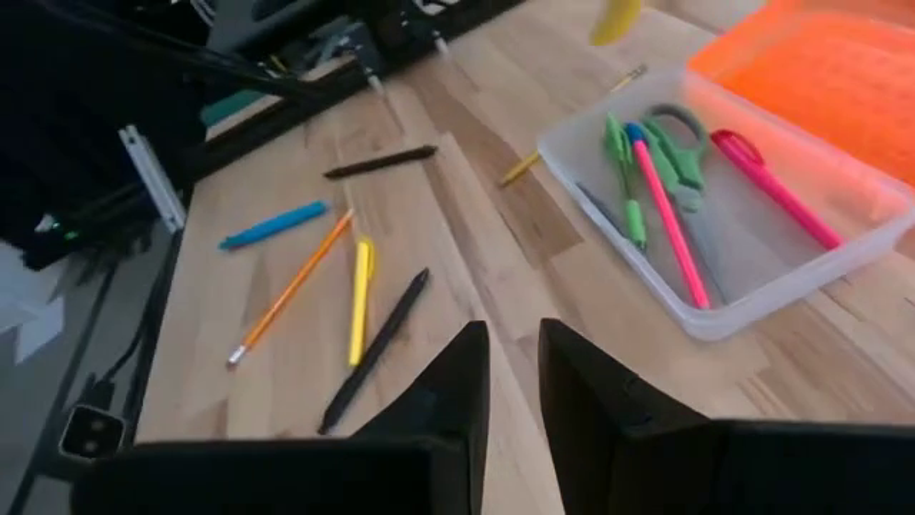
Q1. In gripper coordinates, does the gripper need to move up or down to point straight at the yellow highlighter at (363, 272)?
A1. down

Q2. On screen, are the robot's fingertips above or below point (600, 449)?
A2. above

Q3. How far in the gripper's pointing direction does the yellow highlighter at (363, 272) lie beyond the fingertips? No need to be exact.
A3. approx. 27 centimeters

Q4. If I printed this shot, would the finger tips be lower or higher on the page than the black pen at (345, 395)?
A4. higher

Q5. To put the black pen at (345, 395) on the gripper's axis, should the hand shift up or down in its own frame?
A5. down

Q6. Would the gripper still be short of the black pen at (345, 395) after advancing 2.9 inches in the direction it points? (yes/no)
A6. yes

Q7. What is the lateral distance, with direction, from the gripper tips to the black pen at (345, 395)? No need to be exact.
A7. 10 centimeters left

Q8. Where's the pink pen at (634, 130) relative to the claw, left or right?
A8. right

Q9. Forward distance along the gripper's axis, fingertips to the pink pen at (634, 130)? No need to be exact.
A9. approx. 28 centimeters

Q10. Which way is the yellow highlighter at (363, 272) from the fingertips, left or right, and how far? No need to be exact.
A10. 10 centimeters left

